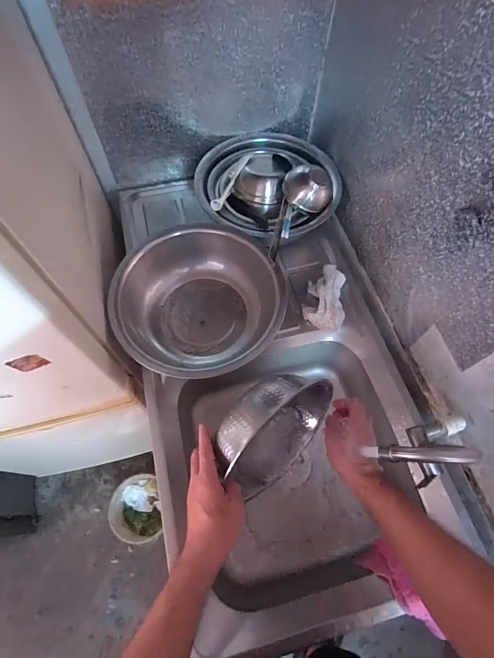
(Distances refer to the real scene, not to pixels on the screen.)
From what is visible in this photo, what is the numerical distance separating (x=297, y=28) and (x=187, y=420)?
2.897 feet

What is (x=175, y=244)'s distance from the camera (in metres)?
0.683

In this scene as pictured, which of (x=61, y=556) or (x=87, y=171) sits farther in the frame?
(x=61, y=556)

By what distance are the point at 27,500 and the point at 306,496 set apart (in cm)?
114.6

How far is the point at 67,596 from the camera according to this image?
1.180 metres

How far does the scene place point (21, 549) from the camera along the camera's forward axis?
1250 mm

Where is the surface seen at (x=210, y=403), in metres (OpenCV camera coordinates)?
(-0.085, 0.172, 0.794)

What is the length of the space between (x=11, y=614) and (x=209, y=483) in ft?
4.209

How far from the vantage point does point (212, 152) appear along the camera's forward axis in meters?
0.858

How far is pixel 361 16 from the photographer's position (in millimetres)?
626

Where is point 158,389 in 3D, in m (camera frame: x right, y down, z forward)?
(-0.175, 0.121, 0.680)

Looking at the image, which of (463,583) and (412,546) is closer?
(463,583)

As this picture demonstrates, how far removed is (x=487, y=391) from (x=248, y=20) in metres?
0.809

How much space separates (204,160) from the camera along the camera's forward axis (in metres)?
0.834

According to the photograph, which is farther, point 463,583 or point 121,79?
point 121,79

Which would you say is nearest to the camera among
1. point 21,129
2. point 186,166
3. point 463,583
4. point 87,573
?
point 463,583

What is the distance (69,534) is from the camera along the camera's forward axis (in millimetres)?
1295

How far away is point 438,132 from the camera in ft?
1.669

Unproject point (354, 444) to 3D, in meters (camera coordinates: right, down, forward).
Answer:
(0.151, 0.162, 0.483)

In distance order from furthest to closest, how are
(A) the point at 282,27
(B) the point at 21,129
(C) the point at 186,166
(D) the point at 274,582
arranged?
(C) the point at 186,166 → (A) the point at 282,27 → (D) the point at 274,582 → (B) the point at 21,129

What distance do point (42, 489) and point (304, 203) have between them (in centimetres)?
141.5

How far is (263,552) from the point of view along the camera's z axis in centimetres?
72.9

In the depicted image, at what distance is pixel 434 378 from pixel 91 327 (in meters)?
0.626
